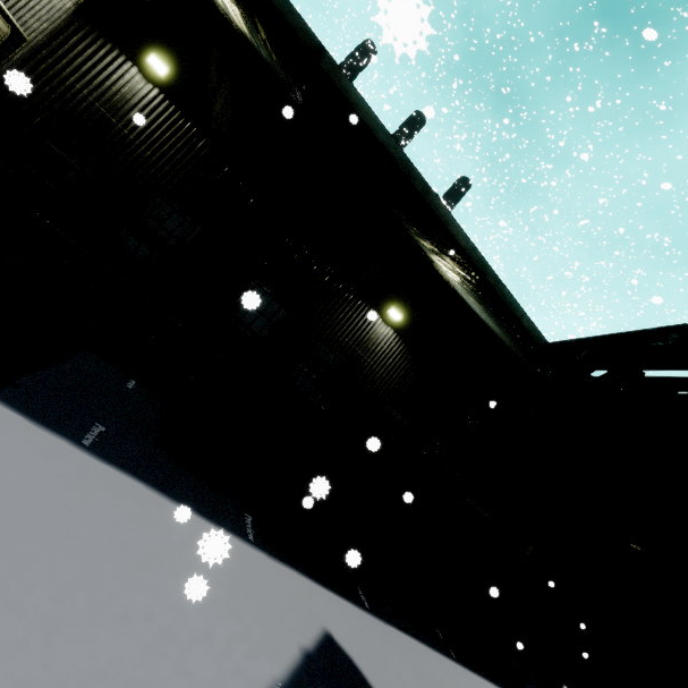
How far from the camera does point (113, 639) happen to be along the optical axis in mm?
2722

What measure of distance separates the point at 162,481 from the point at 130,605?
203 centimetres

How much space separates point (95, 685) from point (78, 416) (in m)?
3.28

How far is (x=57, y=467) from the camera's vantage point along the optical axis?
12.2 ft

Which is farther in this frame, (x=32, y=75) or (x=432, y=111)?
(x=32, y=75)

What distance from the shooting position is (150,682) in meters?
2.64

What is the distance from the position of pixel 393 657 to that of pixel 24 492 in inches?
210

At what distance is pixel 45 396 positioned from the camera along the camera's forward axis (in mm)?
4638

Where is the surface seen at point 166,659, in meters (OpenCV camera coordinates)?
(-1.35, 2.41, 2.86)

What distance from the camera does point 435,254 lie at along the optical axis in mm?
9000

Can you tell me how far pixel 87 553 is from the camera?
3150 millimetres

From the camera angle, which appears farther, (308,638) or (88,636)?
(308,638)

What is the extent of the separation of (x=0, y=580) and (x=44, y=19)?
36.2ft

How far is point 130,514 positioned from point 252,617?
1.70 meters

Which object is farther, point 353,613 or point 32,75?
point 32,75

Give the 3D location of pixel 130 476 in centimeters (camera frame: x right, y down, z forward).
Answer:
(-258, 160, 450)

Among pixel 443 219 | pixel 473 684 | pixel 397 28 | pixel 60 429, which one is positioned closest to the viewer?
pixel 397 28

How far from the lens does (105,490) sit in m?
3.99

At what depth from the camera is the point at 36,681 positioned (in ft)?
7.15

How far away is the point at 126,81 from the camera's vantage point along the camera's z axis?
880 centimetres

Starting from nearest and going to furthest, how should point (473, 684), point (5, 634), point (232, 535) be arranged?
point (5, 634), point (232, 535), point (473, 684)

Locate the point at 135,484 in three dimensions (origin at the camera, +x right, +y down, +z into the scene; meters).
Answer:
(-2.48, 1.67, 4.42)

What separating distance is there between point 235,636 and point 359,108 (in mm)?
6204
